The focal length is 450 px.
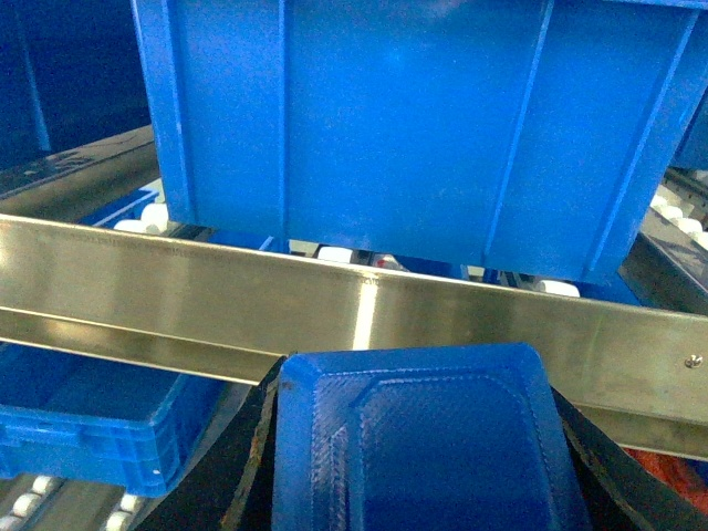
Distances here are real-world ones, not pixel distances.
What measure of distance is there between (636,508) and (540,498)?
14mm

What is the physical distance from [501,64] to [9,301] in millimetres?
332

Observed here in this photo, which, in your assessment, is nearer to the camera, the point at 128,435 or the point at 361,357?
the point at 361,357

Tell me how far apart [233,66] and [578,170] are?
0.21 metres

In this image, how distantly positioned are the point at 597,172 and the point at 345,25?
0.560 feet

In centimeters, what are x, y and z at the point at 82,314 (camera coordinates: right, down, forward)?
(-18.2, 2.5, 28.7)

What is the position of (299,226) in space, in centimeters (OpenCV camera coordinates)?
(-4.3, -3.4, 29.7)

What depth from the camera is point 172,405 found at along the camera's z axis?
70.2 cm

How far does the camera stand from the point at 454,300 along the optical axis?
281 mm

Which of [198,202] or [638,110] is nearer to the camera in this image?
[638,110]

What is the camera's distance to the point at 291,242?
0.32 m

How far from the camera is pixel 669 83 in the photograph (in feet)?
0.79

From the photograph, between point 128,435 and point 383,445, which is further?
point 128,435

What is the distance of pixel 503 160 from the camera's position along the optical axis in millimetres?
270

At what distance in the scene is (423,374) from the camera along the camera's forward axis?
0.232 ft

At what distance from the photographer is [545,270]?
30.2 centimetres

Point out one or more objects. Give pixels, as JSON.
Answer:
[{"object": "empty blue bin", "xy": [83, 416]}]

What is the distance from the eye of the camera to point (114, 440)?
2.197 feet
